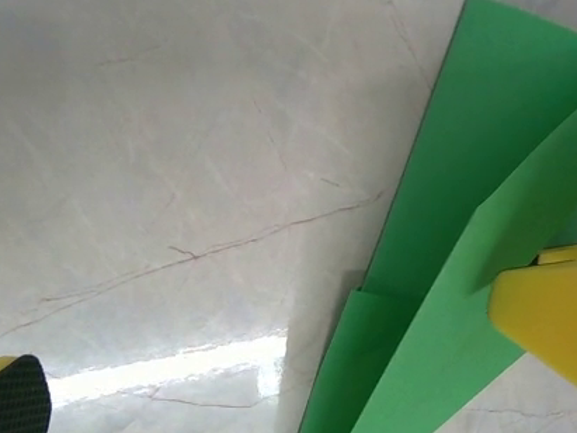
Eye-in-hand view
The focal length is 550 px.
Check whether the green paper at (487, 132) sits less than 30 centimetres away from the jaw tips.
Yes

